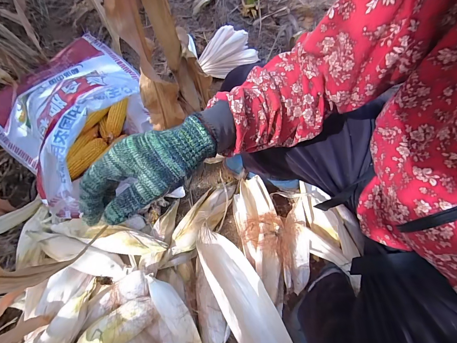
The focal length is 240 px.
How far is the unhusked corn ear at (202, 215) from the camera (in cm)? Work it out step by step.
Endpoints: (234, 184), (172, 255)
Actual size ~ 27.9 cm
Apparent size = sqrt((234 - 172)**2 + (255 - 184)**2) = 94 px
Depth = focal length * actual size / apparent size = 240 * 27.9 / 94 = 71.2 cm
